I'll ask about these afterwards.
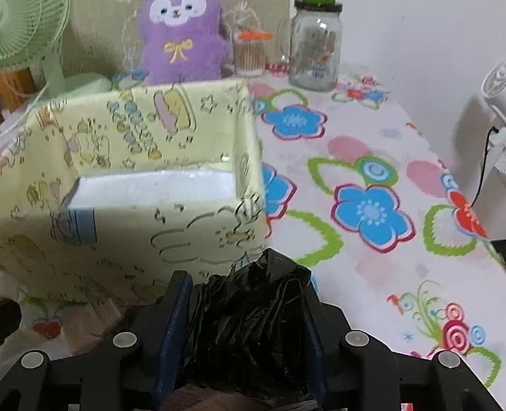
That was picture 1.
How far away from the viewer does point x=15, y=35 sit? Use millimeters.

Roughly 285mm

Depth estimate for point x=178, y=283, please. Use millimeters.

Roughly 103mm

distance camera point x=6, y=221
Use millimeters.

Roughly 133mm

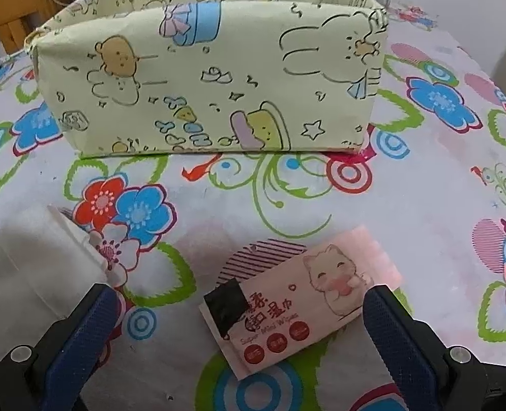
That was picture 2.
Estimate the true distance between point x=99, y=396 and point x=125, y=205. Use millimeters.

Roughly 110mm

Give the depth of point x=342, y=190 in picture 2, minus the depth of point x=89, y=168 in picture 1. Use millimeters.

-104mm

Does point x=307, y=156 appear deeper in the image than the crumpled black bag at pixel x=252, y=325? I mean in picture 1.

Yes

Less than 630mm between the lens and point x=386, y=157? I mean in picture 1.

Yes

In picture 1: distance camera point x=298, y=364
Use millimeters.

Roughly 92mm

